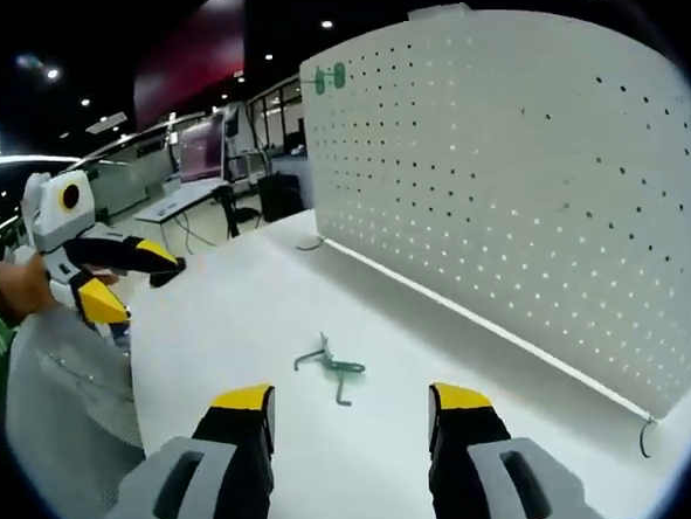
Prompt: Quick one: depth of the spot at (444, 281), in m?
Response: 0.304 m

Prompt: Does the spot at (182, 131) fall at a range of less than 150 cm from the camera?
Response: yes

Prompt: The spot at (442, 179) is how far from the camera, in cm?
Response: 25.3 cm

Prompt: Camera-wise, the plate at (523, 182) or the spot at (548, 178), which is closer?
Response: the spot at (548, 178)

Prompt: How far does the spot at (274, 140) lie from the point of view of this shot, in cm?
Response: 517.0 cm

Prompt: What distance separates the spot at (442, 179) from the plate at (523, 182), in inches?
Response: 3.7 in

